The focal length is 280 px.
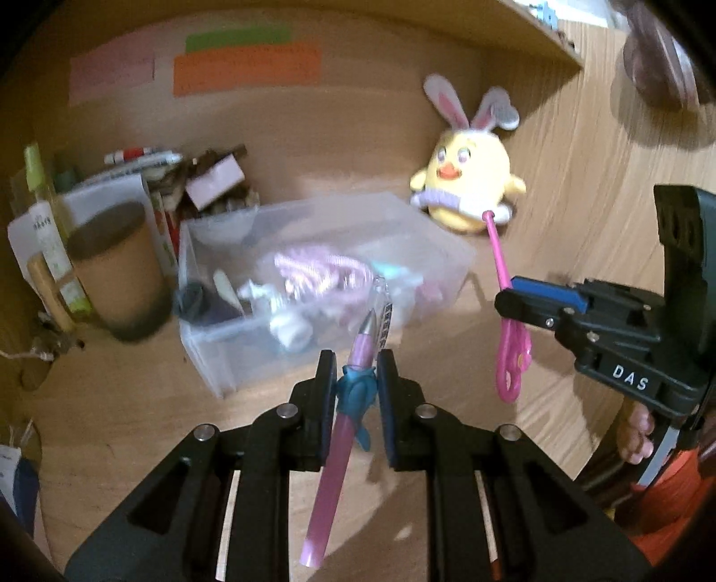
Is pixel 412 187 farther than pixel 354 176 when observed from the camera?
Yes

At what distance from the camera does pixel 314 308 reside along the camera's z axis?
0.587 feet

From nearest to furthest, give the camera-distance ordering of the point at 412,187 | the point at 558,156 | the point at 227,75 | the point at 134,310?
1. the point at 134,310
2. the point at 227,75
3. the point at 558,156
4. the point at 412,187

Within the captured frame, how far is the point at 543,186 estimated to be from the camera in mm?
355

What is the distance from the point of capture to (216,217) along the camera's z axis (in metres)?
0.250

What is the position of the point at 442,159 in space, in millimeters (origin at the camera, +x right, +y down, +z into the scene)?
(137, -212, 395)

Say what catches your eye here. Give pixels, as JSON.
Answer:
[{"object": "clear bin", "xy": [326, 286]}, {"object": "desk", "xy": [112, 403]}]

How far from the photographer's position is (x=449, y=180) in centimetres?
38.5

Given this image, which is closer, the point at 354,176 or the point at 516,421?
the point at 516,421

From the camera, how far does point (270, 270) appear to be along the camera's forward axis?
0.314 metres

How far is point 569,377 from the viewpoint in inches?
8.96

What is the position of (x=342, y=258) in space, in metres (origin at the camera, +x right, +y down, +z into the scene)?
(-0.015, -0.031, 0.269)

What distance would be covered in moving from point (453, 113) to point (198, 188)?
1.353ft

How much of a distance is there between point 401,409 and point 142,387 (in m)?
0.230

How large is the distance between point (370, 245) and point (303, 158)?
0.173 m

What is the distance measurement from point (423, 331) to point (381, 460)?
13.6 cm

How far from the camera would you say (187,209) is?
0.935 feet

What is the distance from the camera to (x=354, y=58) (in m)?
0.302
